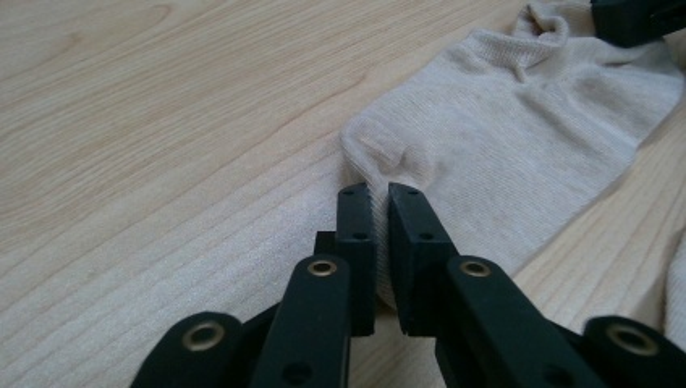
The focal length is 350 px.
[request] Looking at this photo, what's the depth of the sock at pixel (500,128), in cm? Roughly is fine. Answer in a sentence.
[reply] From the lens, the sock at pixel (500,128) is about 12cm away.
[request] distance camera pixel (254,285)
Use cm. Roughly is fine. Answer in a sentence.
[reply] The distance between the lens and pixel (254,285) is 11cm.
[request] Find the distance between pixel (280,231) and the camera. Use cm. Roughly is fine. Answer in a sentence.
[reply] The distance from the camera to pixel (280,231) is 11cm.
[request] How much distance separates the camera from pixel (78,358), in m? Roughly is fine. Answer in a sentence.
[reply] The depth of pixel (78,358) is 0.09m.
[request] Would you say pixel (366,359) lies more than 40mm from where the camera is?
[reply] Yes.
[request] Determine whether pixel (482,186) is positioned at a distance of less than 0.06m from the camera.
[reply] No.
